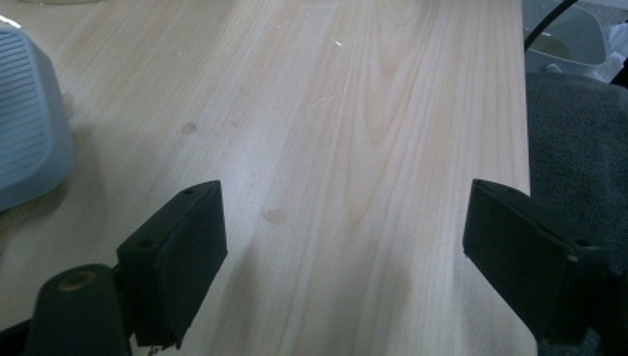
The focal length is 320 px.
What depth would a depth sensor at the camera report for the point at (408, 341)?
Answer: Approx. 11.4 cm
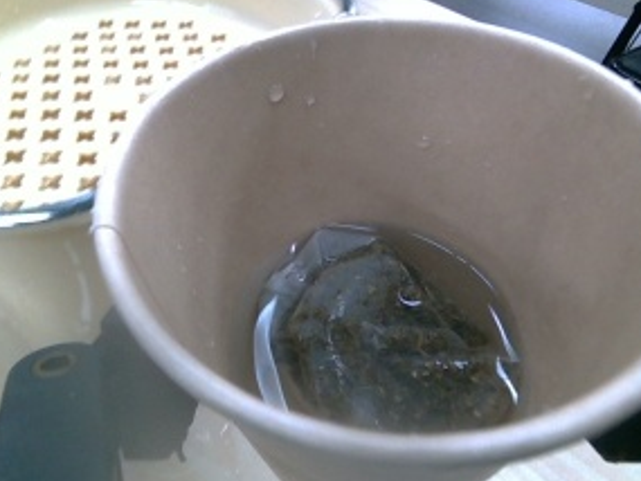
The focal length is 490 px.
What depth would a depth sensor at the camera report for the point at (518, 470)?
Answer: Approx. 18.6 cm
